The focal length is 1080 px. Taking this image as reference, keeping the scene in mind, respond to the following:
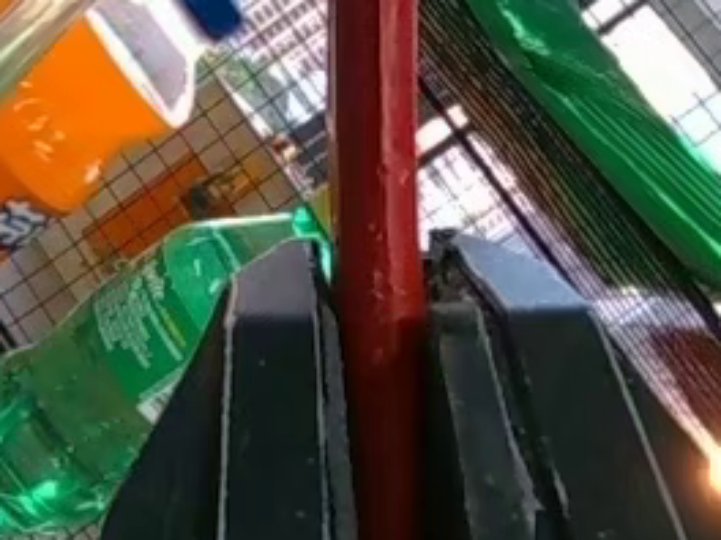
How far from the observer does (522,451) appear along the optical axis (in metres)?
0.07

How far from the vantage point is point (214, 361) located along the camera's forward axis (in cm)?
7.5

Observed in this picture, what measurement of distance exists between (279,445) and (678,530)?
0.078ft

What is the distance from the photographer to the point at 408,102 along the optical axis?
8.5 centimetres

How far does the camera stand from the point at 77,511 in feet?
1.09

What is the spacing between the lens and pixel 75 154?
350 millimetres

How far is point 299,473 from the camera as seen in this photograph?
6.7 centimetres

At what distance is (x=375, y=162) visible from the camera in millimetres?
83

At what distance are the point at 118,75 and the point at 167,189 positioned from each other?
0.533ft

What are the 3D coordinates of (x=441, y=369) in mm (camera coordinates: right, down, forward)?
(5, 7, 75)

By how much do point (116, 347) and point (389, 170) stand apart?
25.8cm

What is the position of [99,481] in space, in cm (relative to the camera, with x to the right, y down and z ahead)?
(-8.0, 6.4, 32.9)

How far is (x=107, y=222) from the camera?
1.628 ft

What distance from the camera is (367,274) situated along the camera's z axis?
80mm

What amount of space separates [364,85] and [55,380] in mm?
268

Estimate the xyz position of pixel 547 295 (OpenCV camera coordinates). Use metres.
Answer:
(0.014, 0.002, 0.082)

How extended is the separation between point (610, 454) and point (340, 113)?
0.109 feet
